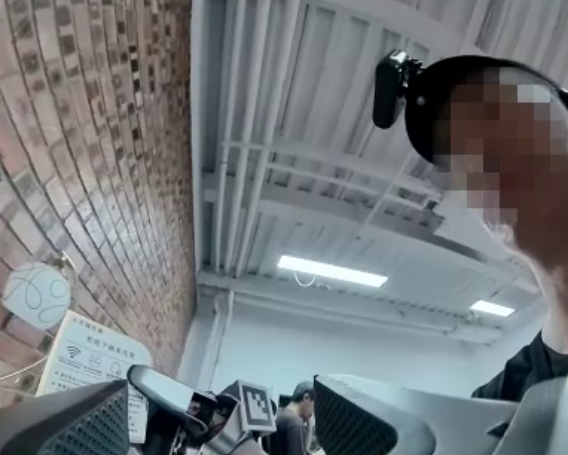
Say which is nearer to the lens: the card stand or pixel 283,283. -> the card stand
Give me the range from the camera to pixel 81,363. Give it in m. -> ~0.14 meters
